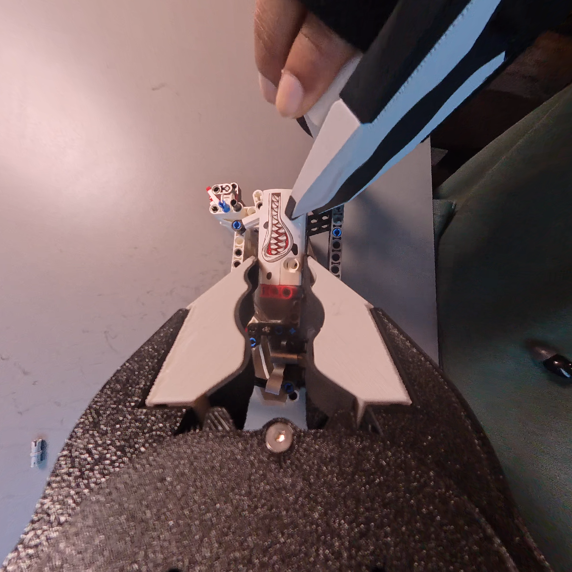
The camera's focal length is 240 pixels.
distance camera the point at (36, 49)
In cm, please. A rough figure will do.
20 cm.
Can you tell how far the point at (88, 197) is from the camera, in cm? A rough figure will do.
19 cm.
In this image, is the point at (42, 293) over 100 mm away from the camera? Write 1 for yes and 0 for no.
1
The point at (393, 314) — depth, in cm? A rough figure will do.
23 cm.
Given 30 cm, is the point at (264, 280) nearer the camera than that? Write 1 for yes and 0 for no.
1
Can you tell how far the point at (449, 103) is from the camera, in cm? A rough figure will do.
11 cm.
